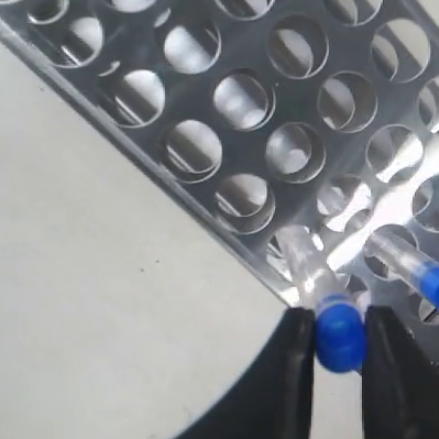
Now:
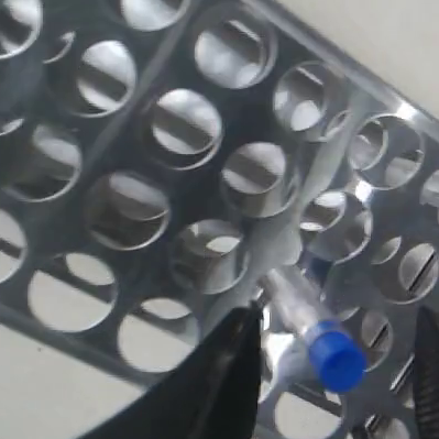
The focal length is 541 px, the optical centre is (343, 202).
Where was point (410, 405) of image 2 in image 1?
out of view
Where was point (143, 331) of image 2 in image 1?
[224, 277]
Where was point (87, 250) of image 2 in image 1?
[258, 175]
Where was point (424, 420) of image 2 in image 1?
on the gripper
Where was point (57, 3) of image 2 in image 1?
out of view
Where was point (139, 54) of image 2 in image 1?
[336, 42]
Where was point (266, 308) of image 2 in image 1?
[372, 255]
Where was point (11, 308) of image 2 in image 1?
[195, 204]
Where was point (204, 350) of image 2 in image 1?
on the gripper
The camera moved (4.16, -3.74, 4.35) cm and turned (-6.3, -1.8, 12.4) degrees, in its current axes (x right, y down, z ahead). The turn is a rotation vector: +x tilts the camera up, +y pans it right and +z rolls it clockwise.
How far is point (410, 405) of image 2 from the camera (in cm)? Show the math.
In image 1: out of view, so can't triangulate
Estimated depth ~ 17.4 cm
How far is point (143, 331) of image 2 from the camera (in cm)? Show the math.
In image 1: (224, 277)
Lens distortion: small
Corrected for the turn = (224, 277) rotated by (6.3, 1.8, -12.4) degrees = (255, 239)
Disparity in x = 255 - 143 = 112 px
Pixels from centre = 255 - 343 = -88 px
Depth = (focal length * move right - pixels from centre * move ahead) / disparity = (541 * 4.16 - (-88) * 4.35) / 112 = (2250.56 - (-382.8)) / 112 = 2633.36 / 112 = 23.5 cm
